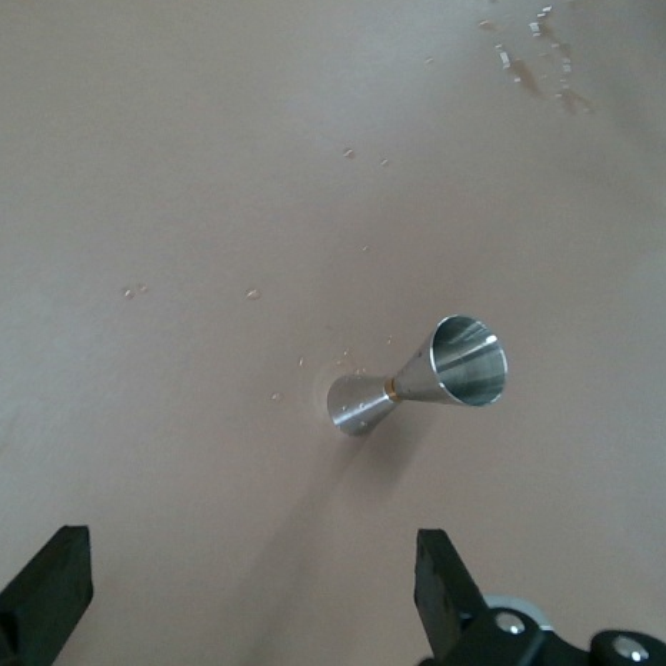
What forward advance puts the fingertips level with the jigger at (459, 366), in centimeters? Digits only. 13.3
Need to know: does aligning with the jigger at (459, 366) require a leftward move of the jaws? no
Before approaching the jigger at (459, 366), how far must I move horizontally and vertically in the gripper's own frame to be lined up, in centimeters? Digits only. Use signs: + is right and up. (10.0, 3.1)
